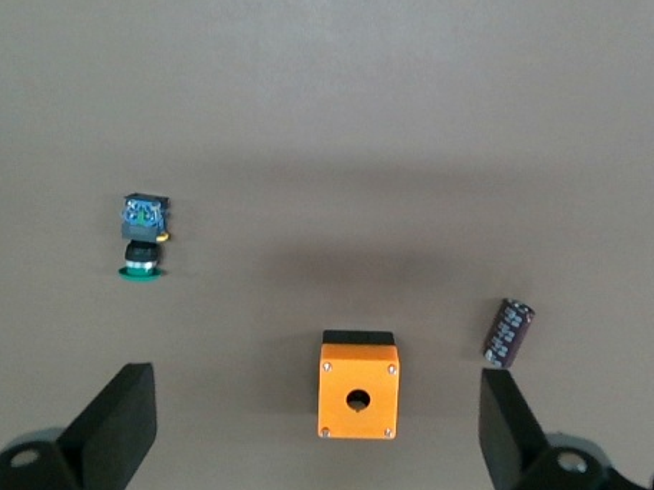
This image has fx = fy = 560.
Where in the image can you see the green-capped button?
(142,239)
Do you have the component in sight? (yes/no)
yes
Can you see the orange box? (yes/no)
yes
